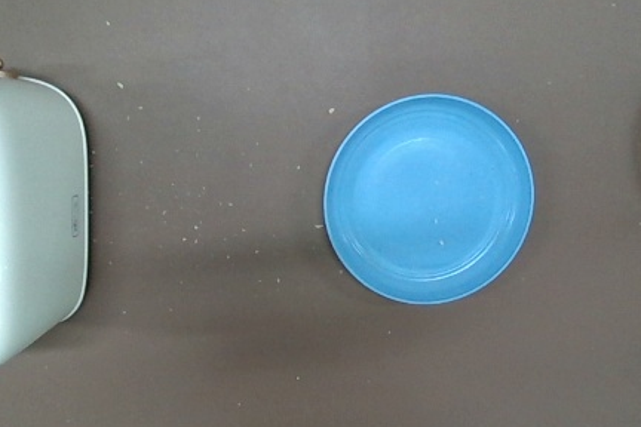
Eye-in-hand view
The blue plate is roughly 20.1 centimetres across.
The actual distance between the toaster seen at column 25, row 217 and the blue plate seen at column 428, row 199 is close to 34.9 centimetres.
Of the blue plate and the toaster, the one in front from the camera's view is the toaster.
